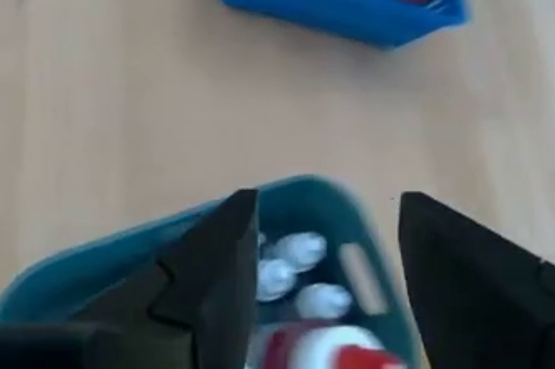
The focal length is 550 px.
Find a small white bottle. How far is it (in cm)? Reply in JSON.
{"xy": [326, 301], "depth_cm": 23.8}
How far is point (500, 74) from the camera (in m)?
0.407
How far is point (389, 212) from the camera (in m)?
0.322
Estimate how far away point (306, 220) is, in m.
0.259
